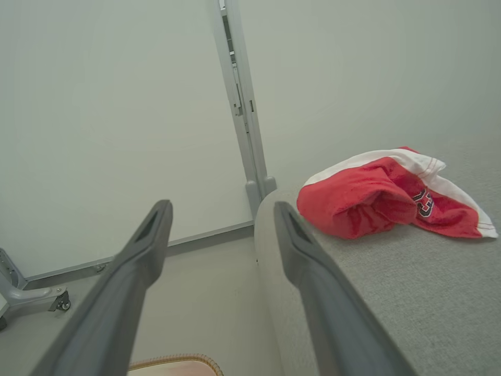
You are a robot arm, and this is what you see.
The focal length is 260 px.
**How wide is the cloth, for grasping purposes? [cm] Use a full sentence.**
From the image, the width of the cloth is estimated at 9.2 cm.

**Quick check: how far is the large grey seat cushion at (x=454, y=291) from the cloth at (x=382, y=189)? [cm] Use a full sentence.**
The distance of the large grey seat cushion at (x=454, y=291) from the cloth at (x=382, y=189) is about 11.4 cm.

